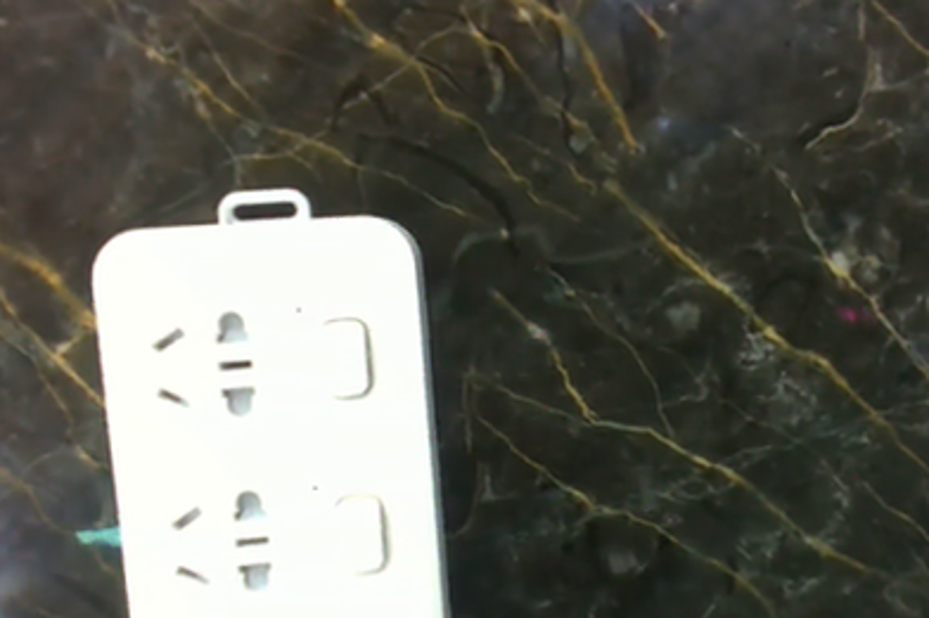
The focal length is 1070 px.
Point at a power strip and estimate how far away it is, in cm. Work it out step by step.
Location: (257, 306)
Edge pixels: (116, 487), (434, 455)
Size in pixels = sqrt((434 - 116)^2 + (487 - 455)^2) = 320 px
Actual size: about 7.3 cm
Distance from the camera = focal length * actual size / size in pixels = 1070 * 7.3 / 320 = 24.4 cm
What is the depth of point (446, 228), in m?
0.28
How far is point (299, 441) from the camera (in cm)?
24.9
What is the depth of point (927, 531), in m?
0.29
